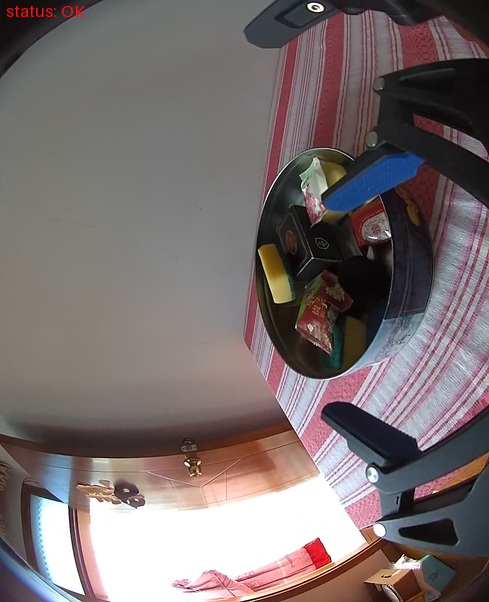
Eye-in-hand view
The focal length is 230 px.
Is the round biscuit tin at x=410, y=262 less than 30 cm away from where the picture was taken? yes
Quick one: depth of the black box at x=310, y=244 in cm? 25.4 cm
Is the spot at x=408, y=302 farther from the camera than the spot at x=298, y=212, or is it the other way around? the spot at x=298, y=212
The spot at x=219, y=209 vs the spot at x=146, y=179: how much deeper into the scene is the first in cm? 9.2 cm
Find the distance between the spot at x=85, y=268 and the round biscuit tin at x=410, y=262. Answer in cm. 58.8 cm
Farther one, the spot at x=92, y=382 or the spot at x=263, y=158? the spot at x=92, y=382
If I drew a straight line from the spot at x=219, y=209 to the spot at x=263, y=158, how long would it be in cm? 16.3 cm
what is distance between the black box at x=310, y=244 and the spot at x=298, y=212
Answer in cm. 5.5 cm
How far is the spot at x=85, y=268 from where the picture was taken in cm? 42.2 cm
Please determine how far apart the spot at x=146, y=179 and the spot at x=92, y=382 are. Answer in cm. 59.5 cm
